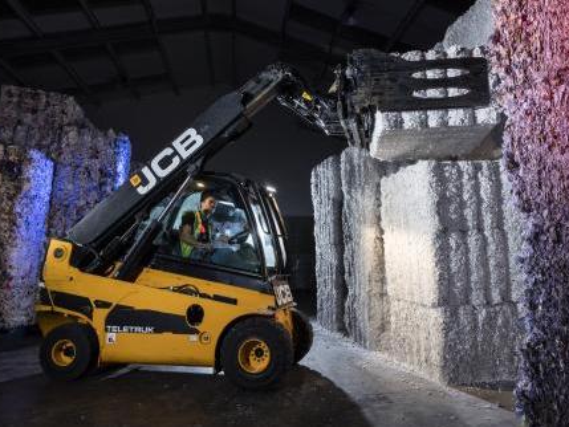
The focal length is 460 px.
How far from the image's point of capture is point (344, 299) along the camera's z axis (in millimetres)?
6883

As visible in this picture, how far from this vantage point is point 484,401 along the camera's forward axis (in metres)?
3.39

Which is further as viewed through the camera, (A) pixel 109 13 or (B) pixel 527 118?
(A) pixel 109 13

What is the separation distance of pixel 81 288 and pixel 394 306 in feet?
10.2

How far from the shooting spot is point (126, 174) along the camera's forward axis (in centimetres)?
948

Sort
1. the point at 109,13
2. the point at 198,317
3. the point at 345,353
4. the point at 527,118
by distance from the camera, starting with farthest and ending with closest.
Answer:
the point at 109,13 > the point at 345,353 > the point at 198,317 > the point at 527,118

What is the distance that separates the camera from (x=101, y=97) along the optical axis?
13.8 metres

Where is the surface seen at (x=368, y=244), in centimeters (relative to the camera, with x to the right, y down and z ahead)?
(105, 39, 566)

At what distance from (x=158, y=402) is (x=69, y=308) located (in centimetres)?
138

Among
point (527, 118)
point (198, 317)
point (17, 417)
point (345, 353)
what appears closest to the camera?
point (527, 118)

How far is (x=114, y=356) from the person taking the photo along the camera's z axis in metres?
4.37

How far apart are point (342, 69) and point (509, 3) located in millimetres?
2316

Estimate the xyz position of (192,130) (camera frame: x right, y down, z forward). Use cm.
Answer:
(-90, -83, 472)

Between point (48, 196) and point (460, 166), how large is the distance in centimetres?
635

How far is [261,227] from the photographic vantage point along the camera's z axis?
4507mm

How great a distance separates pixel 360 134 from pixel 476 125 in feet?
4.29

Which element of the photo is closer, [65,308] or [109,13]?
[65,308]

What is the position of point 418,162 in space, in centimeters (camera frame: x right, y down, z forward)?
(125, -47, 417)

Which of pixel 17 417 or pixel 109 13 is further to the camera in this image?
pixel 109 13

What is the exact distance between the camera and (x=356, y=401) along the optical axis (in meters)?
3.66

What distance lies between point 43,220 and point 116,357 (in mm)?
3995

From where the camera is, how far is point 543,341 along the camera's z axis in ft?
4.39

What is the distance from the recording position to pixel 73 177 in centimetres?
798
